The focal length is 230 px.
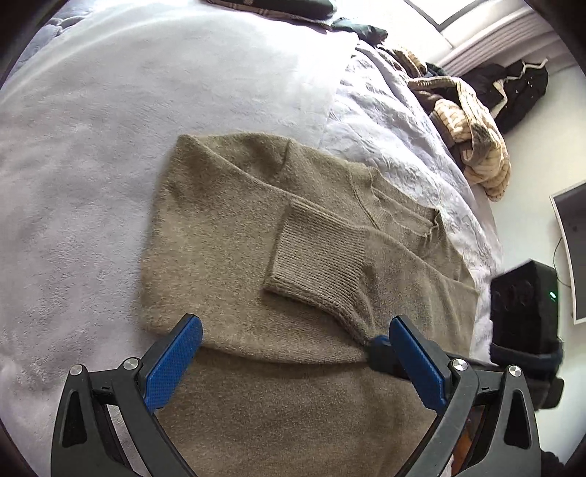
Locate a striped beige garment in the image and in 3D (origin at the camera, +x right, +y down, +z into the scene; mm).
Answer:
[473, 136], at (436, -276, 375)

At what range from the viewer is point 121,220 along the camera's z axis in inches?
4.57

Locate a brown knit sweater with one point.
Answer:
(234, 239)

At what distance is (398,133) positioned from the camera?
12.99 inches

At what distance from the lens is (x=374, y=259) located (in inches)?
8.09

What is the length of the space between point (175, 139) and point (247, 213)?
8.6cm

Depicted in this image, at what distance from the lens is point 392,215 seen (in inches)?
9.57

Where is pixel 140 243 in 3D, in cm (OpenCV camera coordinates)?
(-9.8, -0.3, 12.1)

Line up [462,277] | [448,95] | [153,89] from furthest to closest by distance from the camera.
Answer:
[448,95]
[462,277]
[153,89]

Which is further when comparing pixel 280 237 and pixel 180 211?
pixel 280 237

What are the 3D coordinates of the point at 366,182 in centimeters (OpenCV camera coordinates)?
(7.8, -7.2, 23.2)

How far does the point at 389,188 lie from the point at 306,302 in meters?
0.181

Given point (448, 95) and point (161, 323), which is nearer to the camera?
point (161, 323)

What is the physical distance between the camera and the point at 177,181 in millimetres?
141

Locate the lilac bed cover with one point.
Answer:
(92,147)

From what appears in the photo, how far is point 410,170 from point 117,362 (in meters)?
0.374

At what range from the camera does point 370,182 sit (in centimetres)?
23.4

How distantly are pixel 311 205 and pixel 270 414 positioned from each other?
0.164m

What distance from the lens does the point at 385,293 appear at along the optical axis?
20.5 cm

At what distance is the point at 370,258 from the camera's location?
0.667 feet
